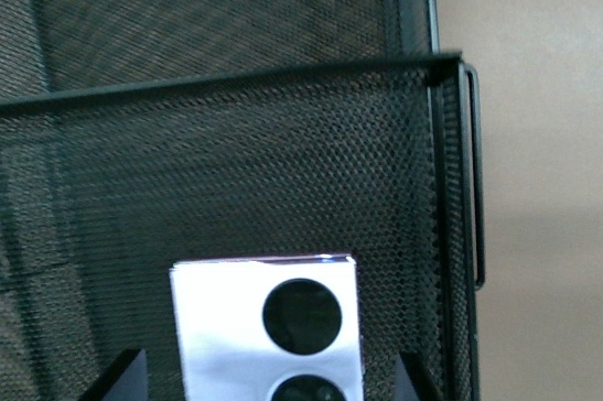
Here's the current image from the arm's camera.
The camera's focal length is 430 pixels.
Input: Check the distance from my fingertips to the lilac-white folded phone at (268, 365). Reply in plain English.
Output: Measured from the fingertips, the lilac-white folded phone at (268, 365) is 1 centimetre away.
